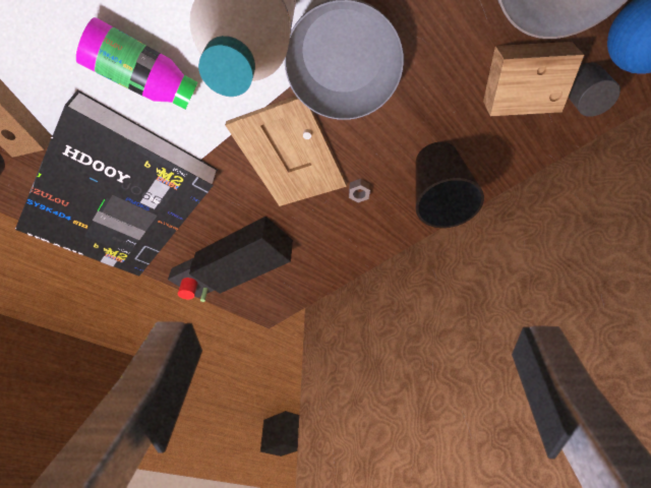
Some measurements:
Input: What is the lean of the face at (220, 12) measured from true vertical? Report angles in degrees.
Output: about 28°
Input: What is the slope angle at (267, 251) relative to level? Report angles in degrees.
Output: about 1°
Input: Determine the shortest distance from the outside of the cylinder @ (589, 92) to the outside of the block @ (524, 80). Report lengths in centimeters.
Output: about 0.7 cm
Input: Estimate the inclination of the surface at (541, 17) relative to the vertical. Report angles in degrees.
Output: about 43°
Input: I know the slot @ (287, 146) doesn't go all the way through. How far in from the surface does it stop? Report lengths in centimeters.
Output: about 0.7 cm
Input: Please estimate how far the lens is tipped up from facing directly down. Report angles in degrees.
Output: about 48°
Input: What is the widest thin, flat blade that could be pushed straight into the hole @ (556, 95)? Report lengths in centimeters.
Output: about 1.3 cm
